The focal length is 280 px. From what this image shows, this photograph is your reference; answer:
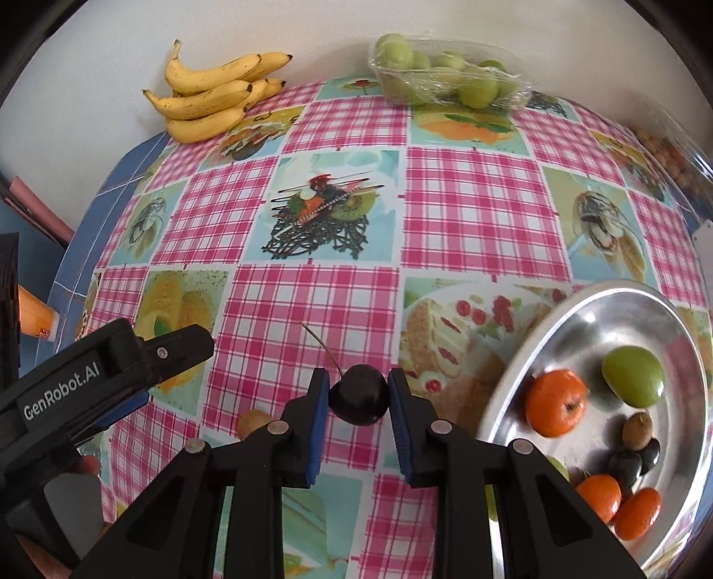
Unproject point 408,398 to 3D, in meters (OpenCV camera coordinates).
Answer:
(0.020, 0.034, 0.095)

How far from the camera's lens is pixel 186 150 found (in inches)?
12.14

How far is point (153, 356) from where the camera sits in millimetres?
84

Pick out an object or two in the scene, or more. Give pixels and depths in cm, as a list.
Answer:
- dark cherry [358,394]: 11.3 cm
- tablecloth [312,303]: 17.5 cm
- metal bowl [579,320]: 11.7 cm
- long stem [322,344]: 16.4 cm

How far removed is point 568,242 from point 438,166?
12.1cm

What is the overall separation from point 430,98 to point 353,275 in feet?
0.714

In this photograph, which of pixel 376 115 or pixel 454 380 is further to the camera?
pixel 376 115

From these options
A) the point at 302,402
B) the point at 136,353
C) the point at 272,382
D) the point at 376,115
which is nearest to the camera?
the point at 136,353

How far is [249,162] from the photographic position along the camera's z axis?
0.245 meters

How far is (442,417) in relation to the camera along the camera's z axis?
13.7 centimetres

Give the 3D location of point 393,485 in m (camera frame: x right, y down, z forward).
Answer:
(0.021, 0.099, 0.127)

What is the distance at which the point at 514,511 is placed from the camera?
4.7 centimetres

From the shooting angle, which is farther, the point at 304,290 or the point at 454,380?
the point at 304,290

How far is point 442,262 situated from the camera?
168 millimetres

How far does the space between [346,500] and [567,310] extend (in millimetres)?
160

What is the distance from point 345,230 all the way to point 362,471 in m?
0.158

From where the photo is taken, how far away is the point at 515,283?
6.06 inches

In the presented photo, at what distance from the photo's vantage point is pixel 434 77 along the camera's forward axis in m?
0.192
